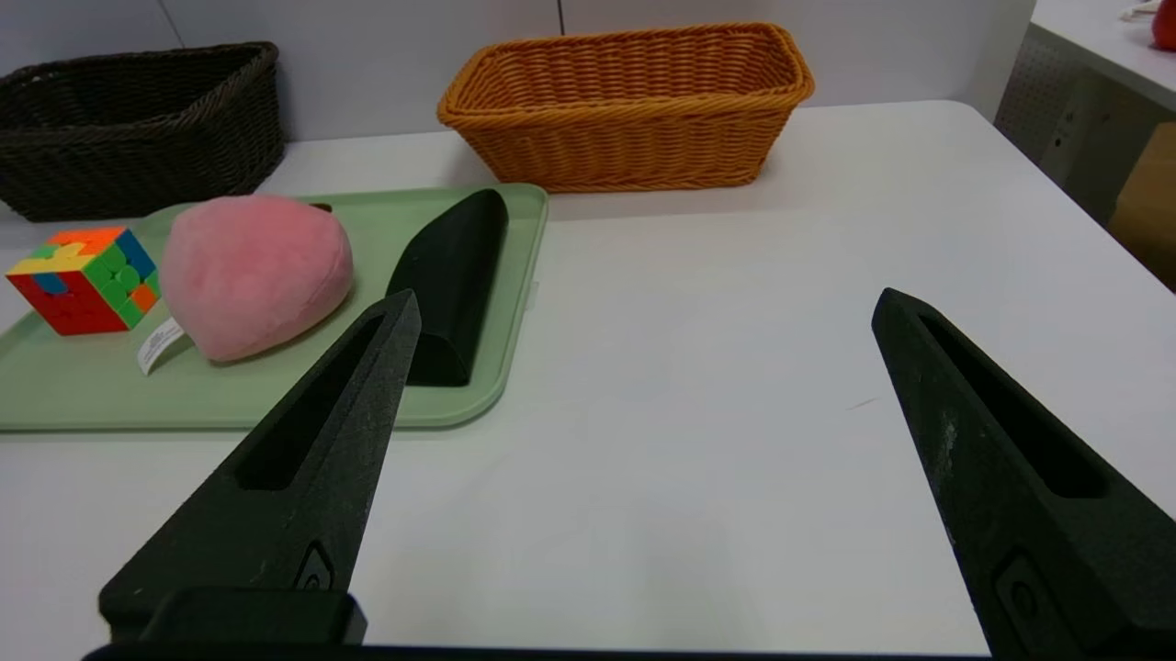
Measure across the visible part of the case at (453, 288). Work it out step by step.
Actual size ≈ 6.6 cm
Opposite edges: (393, 273), (489, 297)
Apparent size = √((489 - 393)² + (297 - 273)²) = 99 px
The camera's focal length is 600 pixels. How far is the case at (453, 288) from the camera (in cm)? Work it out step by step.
Depth = focal length · actual size / apparent size = 600 · 6.6 / 99 = 40.0 cm
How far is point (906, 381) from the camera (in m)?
0.106
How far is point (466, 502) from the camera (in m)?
0.292
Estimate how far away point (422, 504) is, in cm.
29.4
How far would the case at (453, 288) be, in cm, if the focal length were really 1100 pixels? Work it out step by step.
Depth = focal length · actual size / apparent size = 1100 · 6.6 / 99 = 73.3 cm
